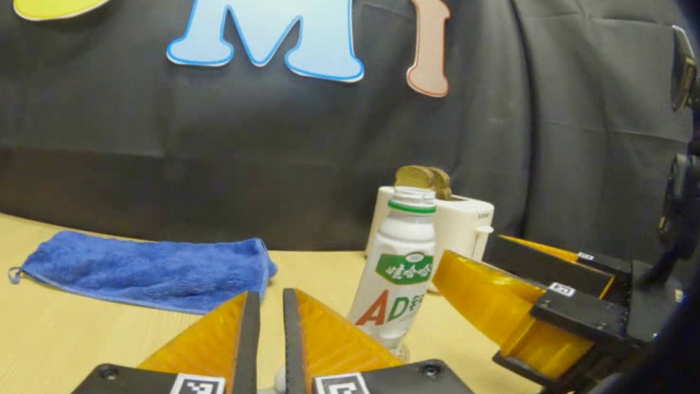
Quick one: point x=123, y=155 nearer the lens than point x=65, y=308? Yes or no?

no

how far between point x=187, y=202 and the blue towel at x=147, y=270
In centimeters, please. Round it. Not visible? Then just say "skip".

21 centimetres

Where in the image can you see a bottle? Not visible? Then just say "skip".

x=403, y=280

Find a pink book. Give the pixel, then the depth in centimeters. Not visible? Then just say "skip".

skip

